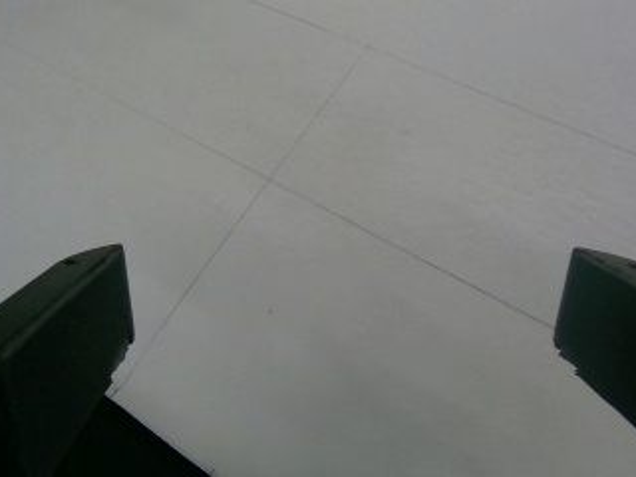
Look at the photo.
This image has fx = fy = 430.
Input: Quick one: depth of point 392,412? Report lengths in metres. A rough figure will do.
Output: 0.16 metres.
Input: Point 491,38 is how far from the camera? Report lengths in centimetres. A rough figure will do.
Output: 23 centimetres.
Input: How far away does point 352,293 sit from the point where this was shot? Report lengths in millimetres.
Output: 175 millimetres.
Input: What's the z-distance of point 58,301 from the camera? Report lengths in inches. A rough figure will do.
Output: 3 inches.
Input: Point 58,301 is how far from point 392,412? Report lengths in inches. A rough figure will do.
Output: 5 inches.
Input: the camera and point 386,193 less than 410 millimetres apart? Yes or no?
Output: Yes.
